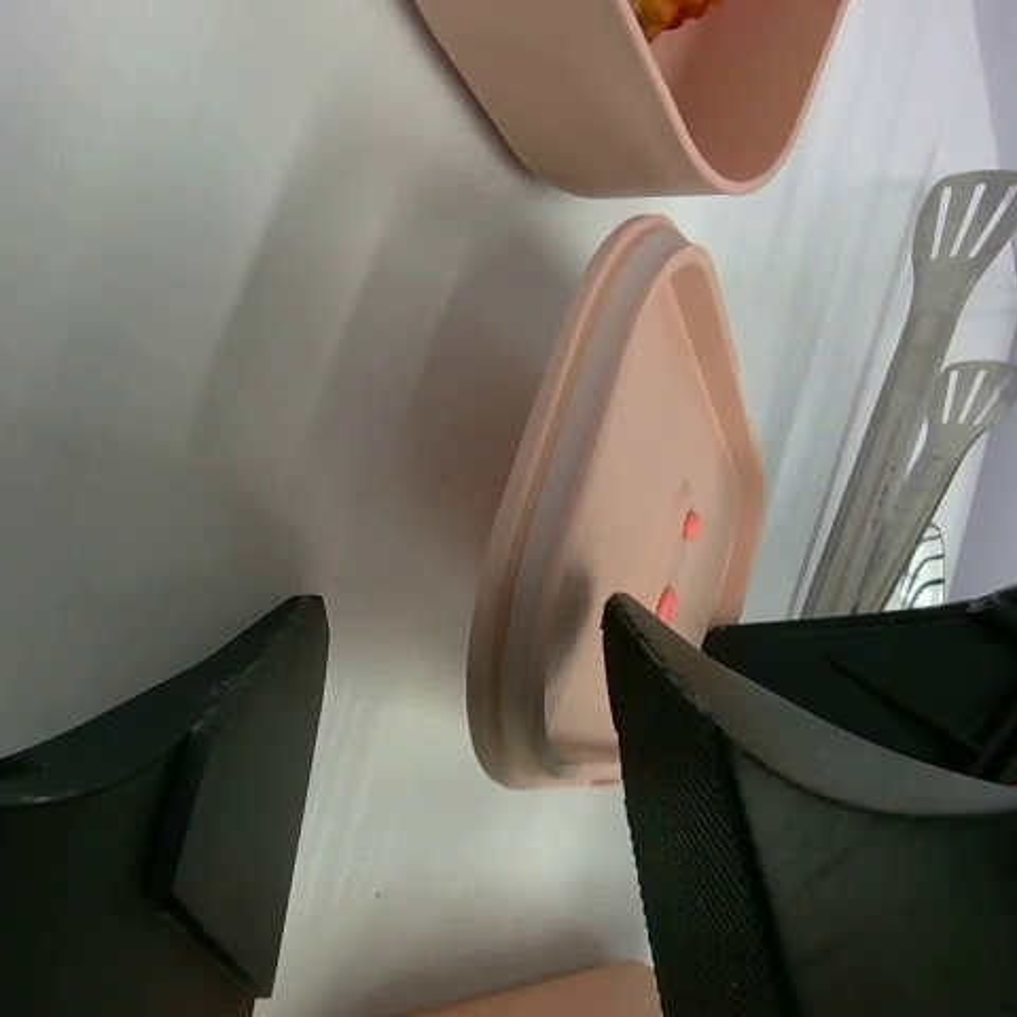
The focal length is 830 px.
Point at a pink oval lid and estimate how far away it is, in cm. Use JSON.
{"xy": [640, 439], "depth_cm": 17.2}
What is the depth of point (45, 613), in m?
0.115
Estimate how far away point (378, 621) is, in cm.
16.5
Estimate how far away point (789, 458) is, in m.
0.324
